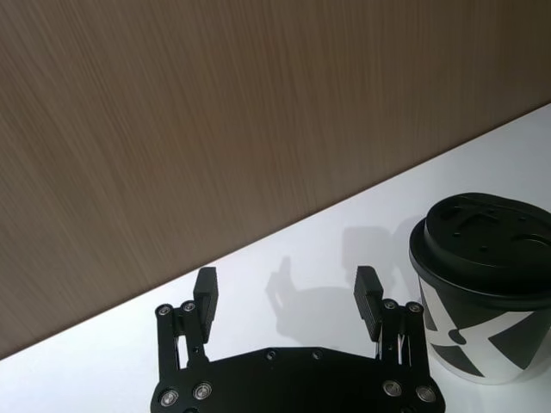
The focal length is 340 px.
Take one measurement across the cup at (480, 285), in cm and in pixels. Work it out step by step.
Physical span ≈ 12.3 cm
Endpoints: (480, 194), (480, 382)
Span in the image = 382 − 194 = 188 px
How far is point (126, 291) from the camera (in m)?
0.38
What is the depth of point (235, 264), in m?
0.39
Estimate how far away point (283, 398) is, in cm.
10.1
